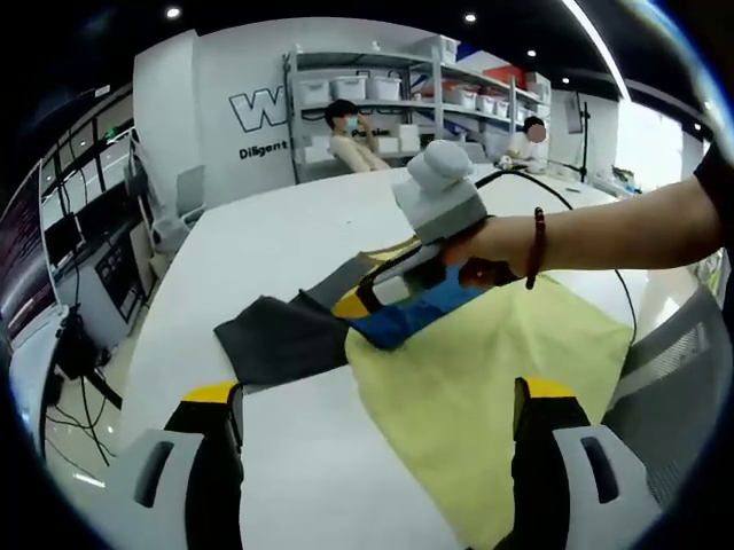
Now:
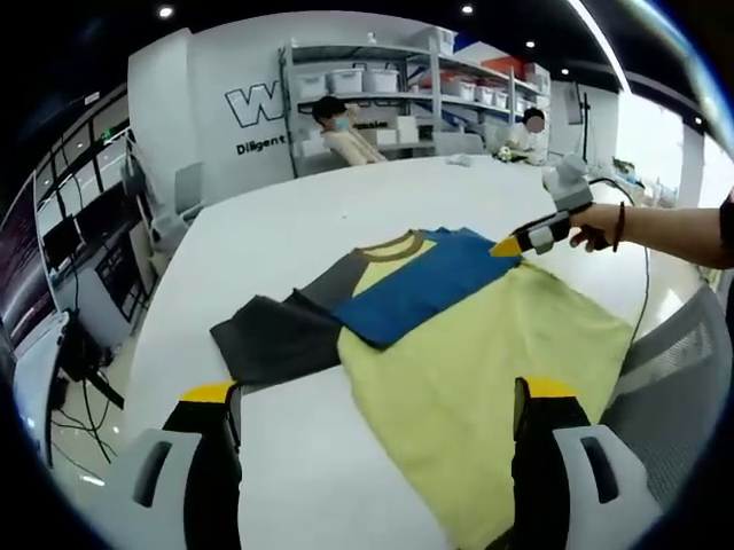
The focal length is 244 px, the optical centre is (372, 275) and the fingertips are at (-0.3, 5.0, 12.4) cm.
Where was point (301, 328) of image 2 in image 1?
[307, 328]
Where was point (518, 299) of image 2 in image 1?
[521, 303]
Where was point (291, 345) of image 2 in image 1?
[297, 346]
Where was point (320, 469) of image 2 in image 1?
[327, 469]
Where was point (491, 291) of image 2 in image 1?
[494, 295]
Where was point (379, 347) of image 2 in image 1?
[385, 349]
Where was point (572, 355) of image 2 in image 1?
[574, 357]
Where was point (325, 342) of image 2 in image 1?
[331, 342]
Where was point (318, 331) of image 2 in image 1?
[324, 332]
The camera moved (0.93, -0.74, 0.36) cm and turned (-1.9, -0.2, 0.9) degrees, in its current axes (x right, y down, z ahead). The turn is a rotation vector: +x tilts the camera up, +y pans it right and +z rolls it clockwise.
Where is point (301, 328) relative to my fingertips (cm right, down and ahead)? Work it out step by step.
In image 1: (307, 328)
Lens distortion: small
Corrected for the turn = (307, 328) rotated by (1.9, 0.2, -0.9) degrees = (309, 321)
Disparity in x = 309 − 301 = 8 px, too small to triangulate
Depth by eye ≈ 28.2 cm
Right of the camera ≈ -8.7 cm
Down from the camera ≈ 6.5 cm
From the fingertips = (right, down, depth) − fingertips = (-8.7, 6.5, 28.2) − (-0.3, 5.0, 12.4) = (-8.4, 1.5, 15.8) cm
If I closed now, would that point be between the fingertips? no
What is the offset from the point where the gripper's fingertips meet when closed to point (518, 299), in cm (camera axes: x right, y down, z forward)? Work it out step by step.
In image 1: (521, 303)
Lens distortion: too large to triangulate
Depth by eye ≈ 29.4 cm
Right of the camera ≈ 20.3 cm
Down from the camera ≈ 3.4 cm
From the fingertips = (right, down, depth) − fingertips = (20.3, 3.4, 29.4) − (-0.3, 5.0, 12.4) = (20.6, -1.6, 17.0) cm
If I closed now, would that point be between the fingertips? no
